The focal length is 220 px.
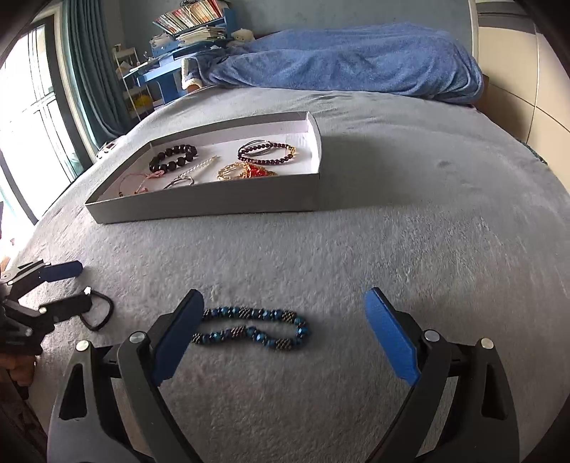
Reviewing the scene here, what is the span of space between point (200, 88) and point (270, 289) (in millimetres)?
1110

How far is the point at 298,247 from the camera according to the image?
16.1 centimetres

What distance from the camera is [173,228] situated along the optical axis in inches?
7.61

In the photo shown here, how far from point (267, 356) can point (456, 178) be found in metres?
0.28

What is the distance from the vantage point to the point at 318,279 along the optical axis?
0.14 m

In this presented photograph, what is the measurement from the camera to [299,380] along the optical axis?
0.10m

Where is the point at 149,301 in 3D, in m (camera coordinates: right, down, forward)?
(-0.099, 0.051, 0.138)

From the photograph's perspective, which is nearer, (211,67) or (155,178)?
(155,178)

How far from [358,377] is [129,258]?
20.7 cm

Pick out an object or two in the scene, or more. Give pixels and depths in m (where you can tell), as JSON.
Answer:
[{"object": "black cord bracelet", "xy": [102, 315]}, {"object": "blue beaded bracelet", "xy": [255, 326]}, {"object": "grey tray", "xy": [214, 205], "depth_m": 0.187}]

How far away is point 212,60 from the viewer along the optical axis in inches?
32.41

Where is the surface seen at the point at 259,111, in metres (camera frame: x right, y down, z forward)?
(-0.053, -0.288, 0.459)

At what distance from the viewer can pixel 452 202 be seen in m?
0.17

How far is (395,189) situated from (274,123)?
20.6 cm

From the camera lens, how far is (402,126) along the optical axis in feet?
1.13

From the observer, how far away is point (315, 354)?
105 mm

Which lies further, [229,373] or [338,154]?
[338,154]

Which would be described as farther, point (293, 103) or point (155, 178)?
point (293, 103)
